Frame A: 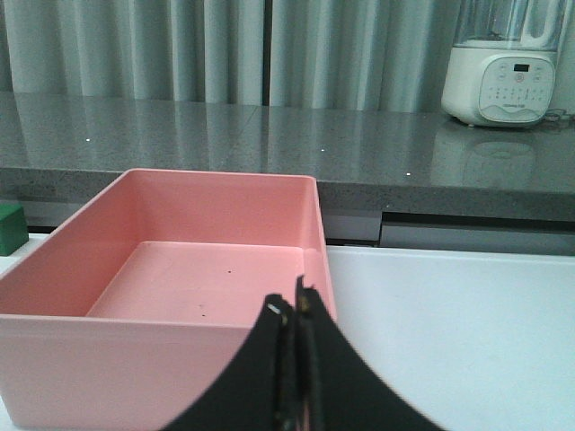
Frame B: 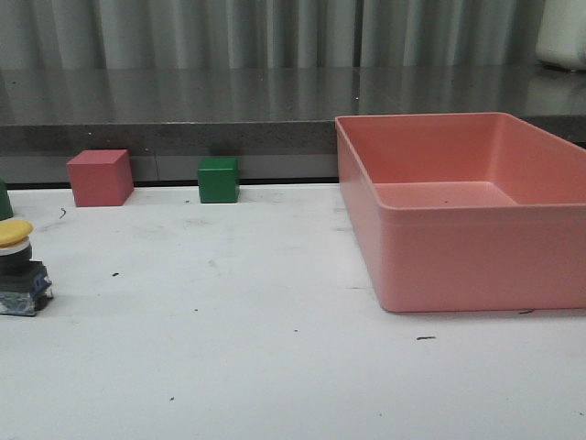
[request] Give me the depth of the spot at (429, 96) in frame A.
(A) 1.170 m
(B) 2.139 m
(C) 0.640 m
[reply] A
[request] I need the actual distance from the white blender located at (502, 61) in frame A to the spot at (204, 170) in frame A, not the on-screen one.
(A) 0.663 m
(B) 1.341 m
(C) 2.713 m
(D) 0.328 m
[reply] A
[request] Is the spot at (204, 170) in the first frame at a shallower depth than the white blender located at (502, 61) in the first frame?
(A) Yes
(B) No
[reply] A
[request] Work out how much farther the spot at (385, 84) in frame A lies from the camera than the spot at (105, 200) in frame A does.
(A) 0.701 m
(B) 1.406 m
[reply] A
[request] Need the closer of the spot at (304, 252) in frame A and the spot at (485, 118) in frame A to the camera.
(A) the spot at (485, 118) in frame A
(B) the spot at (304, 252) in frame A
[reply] B
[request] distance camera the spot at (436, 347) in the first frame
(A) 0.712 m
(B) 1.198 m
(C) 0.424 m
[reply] C
